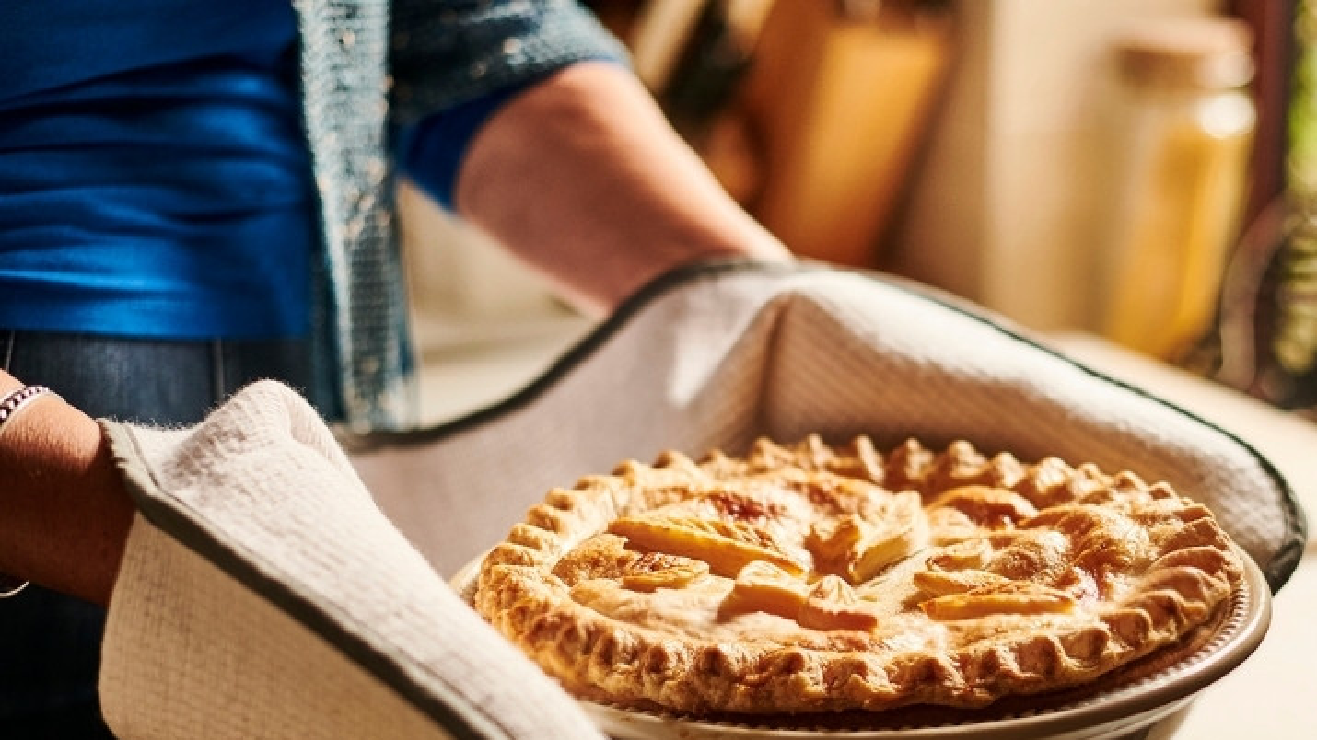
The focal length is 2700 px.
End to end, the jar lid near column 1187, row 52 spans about 9 centimetres.
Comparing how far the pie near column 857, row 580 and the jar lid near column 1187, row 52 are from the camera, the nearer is the pie.
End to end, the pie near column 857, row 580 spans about 28 centimetres.
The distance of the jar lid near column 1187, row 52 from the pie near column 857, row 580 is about 84 centimetres.
